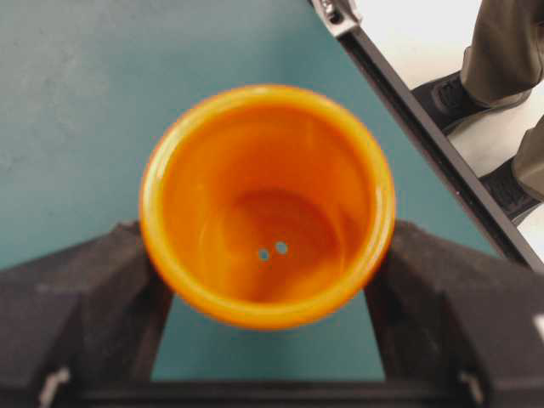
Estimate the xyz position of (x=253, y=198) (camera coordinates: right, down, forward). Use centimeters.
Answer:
(-0.3, -0.1, 17.0)

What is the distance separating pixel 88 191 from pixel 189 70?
66 mm

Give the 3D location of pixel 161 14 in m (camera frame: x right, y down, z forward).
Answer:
(-0.045, -0.082, 0.240)

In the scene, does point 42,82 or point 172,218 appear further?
point 42,82

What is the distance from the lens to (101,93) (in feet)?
0.743

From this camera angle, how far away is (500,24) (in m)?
0.617

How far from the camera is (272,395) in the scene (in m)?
0.080

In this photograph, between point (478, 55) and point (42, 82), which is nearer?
point (42, 82)

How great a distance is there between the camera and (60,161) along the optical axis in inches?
8.51

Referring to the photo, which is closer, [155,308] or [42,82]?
[155,308]

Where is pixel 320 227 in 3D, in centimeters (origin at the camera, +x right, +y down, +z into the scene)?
(1.8, 0.8, 16.7)

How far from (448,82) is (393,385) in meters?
0.873

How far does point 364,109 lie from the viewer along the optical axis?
0.225 meters

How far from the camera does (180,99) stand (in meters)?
0.226

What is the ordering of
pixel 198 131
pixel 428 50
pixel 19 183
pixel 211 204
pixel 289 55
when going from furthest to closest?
pixel 428 50
pixel 289 55
pixel 19 183
pixel 211 204
pixel 198 131

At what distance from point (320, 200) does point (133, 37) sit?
0.412 ft

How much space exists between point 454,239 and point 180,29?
0.476 ft

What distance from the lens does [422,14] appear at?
95.8cm

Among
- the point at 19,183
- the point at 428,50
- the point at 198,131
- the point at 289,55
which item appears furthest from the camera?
the point at 428,50

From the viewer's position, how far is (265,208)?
17.1cm

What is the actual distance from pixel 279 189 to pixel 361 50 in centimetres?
10.6

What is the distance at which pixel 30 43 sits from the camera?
0.234 meters
